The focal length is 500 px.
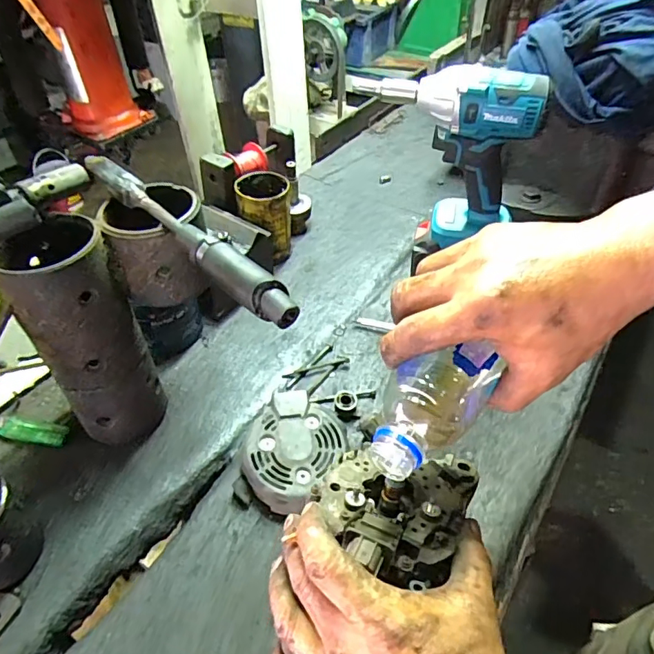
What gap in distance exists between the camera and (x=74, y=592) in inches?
17.22

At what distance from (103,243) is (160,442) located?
9.10 inches

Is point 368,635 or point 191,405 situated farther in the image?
point 191,405

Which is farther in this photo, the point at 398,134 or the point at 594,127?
the point at 398,134

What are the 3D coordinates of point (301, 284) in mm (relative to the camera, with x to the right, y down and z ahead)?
(-36, -61, 720)

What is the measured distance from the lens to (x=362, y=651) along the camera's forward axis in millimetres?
262

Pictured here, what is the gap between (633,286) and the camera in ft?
0.859

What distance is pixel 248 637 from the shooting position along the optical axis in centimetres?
41.7

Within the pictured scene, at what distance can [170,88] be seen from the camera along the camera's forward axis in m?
1.132

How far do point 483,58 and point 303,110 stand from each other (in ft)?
1.718

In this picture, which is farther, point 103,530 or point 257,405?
point 257,405

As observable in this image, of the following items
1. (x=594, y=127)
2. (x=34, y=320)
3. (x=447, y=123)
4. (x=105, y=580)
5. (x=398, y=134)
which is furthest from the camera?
(x=398, y=134)

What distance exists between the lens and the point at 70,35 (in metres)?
0.744

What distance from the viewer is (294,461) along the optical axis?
1.609ft

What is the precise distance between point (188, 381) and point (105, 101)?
20.69 inches

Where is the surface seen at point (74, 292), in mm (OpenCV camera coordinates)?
(-204, -28, 403)

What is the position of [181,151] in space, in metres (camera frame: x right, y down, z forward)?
(-0.351, -0.424, 1.205)

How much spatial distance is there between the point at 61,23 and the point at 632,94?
78.8 cm

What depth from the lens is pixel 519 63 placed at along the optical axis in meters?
0.680

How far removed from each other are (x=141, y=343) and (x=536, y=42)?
628 mm

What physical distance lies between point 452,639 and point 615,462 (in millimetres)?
1383

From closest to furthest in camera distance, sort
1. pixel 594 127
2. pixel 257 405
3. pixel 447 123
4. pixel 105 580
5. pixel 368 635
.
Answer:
pixel 368 635, pixel 105 580, pixel 447 123, pixel 257 405, pixel 594 127

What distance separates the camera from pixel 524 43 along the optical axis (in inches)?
26.73
